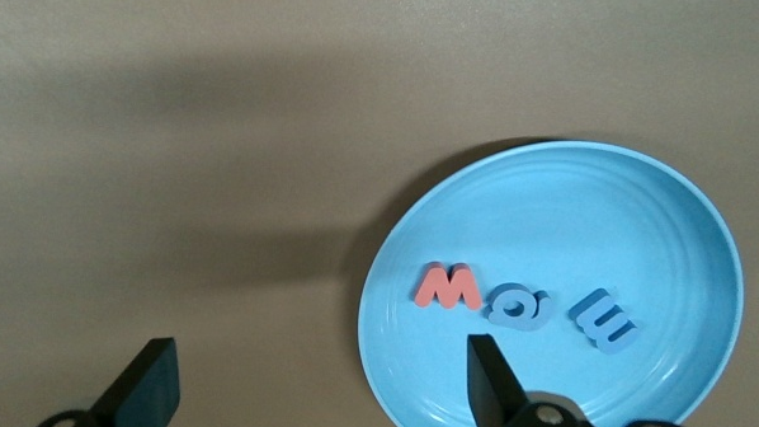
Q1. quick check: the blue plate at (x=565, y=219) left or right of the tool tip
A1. Right

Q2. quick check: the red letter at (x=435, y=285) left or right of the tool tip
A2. Right

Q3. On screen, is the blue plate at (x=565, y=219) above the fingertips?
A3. Yes

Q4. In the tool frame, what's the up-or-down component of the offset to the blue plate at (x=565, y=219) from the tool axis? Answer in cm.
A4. 2 cm up

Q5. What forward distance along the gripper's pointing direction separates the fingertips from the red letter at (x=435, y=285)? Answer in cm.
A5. 9 cm

